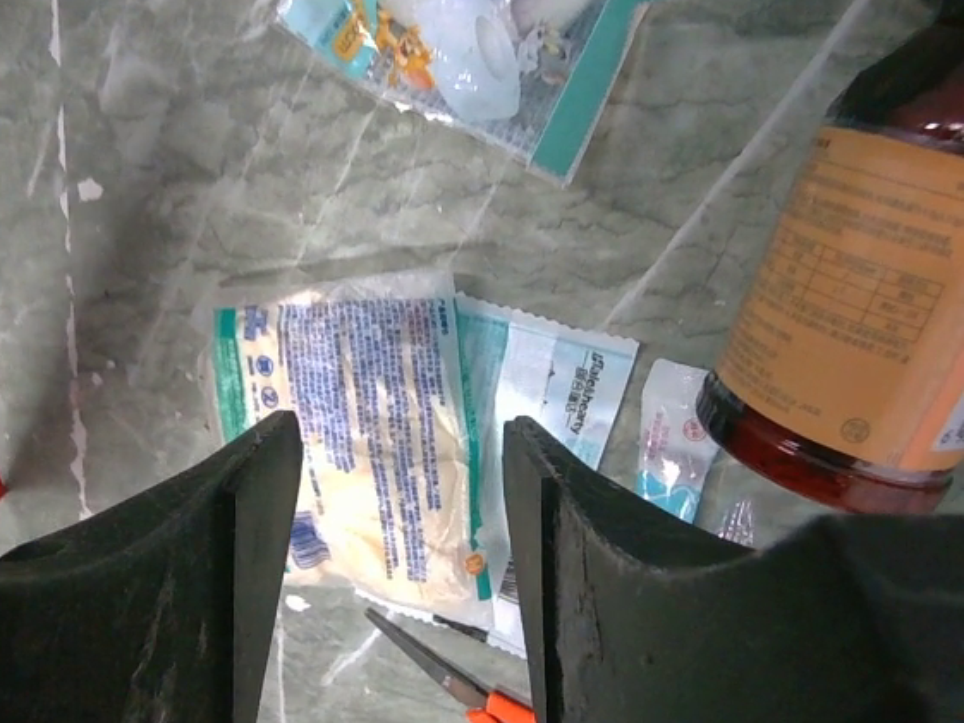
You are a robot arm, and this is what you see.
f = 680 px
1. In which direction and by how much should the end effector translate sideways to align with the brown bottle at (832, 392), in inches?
It's 2.8 inches to the right.
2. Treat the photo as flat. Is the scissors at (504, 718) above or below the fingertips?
In the photo, the scissors at (504, 718) is below the fingertips.
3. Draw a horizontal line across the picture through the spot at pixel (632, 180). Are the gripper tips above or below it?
The gripper tips appear below the spot at pixel (632, 180) in the picture.
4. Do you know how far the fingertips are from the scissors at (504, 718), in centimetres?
That's about 11.6 centimetres.
